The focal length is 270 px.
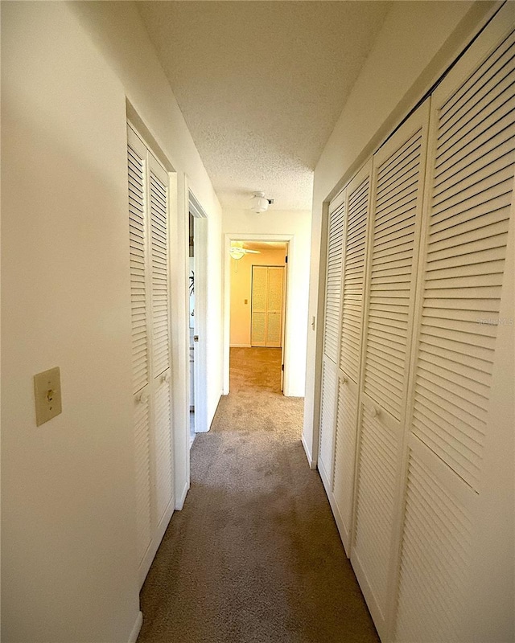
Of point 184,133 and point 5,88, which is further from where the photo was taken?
point 184,133

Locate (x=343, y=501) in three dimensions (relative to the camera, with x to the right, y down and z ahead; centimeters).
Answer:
(48, 102, 151)

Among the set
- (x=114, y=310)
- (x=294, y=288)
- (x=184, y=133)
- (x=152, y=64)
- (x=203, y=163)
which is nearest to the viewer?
(x=114, y=310)

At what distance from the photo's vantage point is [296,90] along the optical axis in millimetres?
1351

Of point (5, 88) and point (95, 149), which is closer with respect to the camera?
point (5, 88)

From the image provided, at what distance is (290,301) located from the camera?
353 cm

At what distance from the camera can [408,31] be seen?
0.85 metres

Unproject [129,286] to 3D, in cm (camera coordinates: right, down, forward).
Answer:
(-47, -13, 98)

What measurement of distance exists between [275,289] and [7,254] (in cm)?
605

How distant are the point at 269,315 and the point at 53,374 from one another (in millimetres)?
5958

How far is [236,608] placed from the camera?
1.17m

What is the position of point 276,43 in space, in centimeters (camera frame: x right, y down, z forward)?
(8, -114, 109)

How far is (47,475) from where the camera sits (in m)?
0.61

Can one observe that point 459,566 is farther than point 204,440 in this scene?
No

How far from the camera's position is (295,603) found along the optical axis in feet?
3.93

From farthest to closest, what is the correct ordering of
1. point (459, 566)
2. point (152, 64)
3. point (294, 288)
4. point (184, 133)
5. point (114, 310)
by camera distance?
point (294, 288), point (184, 133), point (152, 64), point (114, 310), point (459, 566)

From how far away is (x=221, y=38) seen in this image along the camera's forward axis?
3.55 feet

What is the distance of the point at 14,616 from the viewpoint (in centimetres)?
52

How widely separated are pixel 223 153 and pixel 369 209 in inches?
51.6

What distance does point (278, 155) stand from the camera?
201 centimetres

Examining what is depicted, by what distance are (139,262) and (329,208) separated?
1482mm

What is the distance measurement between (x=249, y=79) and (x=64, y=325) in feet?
4.60

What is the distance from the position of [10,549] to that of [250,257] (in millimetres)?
6137
